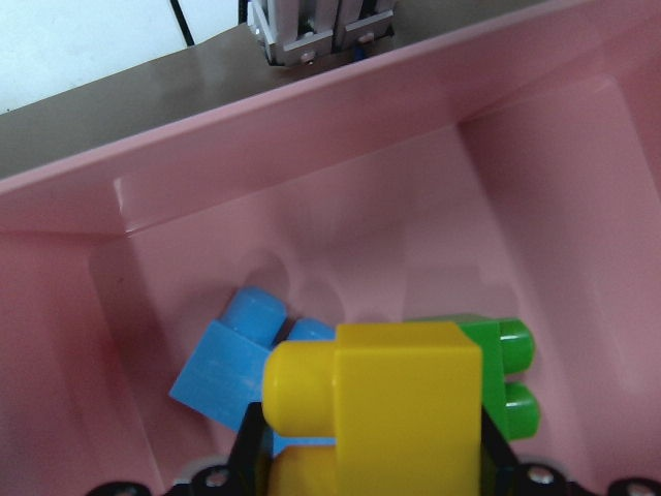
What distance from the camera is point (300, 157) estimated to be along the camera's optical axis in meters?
0.220

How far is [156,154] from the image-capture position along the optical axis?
15.9 centimetres

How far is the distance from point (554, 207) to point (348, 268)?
118 millimetres

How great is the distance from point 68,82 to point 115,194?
0.184 metres

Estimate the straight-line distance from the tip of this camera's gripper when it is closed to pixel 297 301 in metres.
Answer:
0.100

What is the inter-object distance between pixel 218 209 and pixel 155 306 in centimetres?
5.9

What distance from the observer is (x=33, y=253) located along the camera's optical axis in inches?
7.53

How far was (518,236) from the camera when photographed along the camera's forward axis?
0.856ft

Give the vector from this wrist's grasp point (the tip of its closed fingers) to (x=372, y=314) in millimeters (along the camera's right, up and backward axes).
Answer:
(8, 23, -93)

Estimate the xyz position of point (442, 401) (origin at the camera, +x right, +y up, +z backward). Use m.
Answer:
(0.029, -0.040, -0.128)

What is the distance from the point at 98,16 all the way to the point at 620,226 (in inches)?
13.76

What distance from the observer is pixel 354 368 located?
128 mm

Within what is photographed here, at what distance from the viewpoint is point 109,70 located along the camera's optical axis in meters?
0.316

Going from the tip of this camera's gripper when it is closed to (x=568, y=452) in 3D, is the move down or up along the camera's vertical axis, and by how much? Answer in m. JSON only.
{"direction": "down", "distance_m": 0.052}

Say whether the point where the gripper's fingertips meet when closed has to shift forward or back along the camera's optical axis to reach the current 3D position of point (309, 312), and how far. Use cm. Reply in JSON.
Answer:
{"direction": "forward", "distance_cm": 9.0}

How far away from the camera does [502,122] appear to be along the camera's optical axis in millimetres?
262

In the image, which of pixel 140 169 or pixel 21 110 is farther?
pixel 21 110

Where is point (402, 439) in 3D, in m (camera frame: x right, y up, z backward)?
(0.018, -0.050, -0.127)

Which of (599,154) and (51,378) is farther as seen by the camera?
(599,154)

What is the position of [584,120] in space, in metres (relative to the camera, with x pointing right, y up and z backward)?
(0.139, 0.072, -0.266)

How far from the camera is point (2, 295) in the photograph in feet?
0.556

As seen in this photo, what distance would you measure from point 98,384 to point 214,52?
0.174 meters

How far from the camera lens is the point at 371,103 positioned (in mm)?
185

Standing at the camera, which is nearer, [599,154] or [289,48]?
[289,48]

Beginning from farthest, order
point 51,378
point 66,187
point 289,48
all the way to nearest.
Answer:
point 289,48 > point 51,378 > point 66,187

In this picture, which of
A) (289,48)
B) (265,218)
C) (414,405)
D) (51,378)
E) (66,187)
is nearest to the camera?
(414,405)

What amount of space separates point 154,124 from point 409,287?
15.9 cm
